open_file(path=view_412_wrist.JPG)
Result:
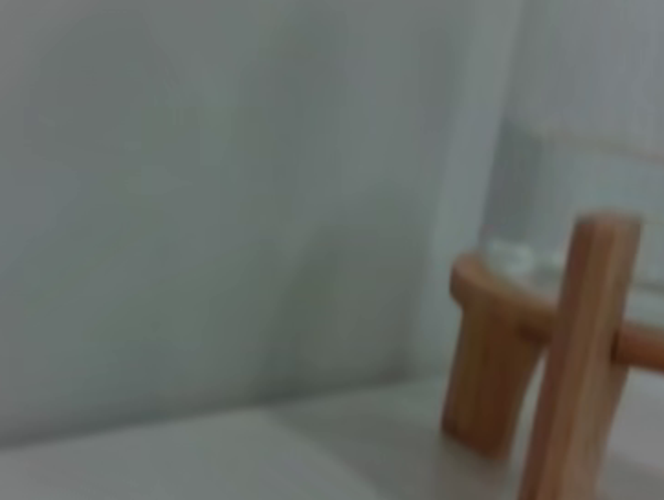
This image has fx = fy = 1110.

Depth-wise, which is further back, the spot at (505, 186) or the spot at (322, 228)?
spot at (322, 228)
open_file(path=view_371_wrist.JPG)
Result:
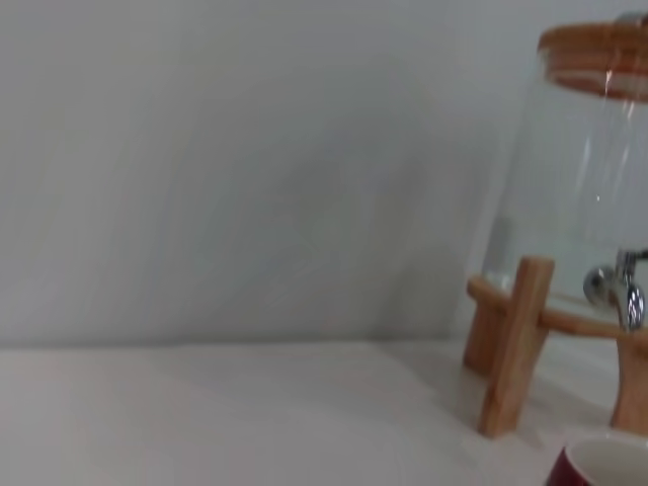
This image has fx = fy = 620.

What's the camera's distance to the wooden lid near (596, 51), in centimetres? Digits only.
44.6
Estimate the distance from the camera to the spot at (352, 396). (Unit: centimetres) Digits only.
48.9
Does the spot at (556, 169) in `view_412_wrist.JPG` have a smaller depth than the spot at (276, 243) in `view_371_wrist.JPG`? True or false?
true
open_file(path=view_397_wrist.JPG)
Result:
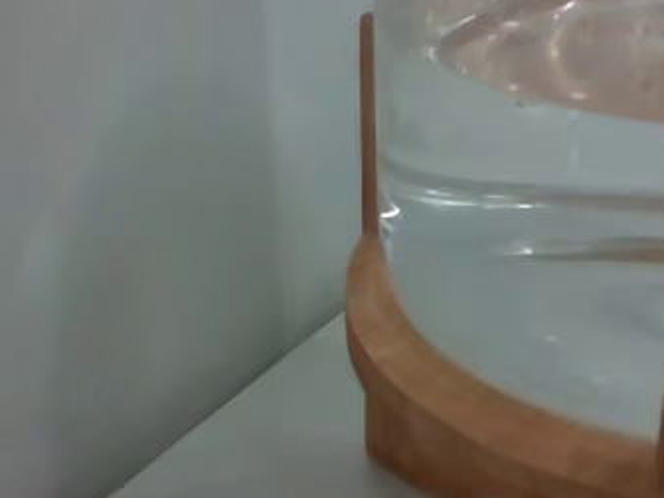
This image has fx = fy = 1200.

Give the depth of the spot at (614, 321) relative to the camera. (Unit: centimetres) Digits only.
21.2
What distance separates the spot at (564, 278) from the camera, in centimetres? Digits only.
21.7
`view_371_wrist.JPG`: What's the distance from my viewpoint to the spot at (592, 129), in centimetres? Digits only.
48.5
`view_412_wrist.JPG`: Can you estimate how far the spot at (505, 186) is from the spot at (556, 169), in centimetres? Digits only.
3.2
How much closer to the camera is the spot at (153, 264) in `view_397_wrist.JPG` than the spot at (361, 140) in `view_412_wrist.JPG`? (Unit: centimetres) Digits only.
20.6
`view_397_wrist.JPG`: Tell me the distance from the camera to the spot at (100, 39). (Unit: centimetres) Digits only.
30.8
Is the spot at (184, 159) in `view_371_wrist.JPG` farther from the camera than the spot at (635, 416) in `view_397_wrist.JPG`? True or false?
true
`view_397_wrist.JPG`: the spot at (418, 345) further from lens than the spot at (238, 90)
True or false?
false
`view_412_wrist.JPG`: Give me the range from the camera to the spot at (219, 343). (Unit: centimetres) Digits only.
53.4
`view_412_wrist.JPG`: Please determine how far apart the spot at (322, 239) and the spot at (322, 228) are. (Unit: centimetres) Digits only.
0.6
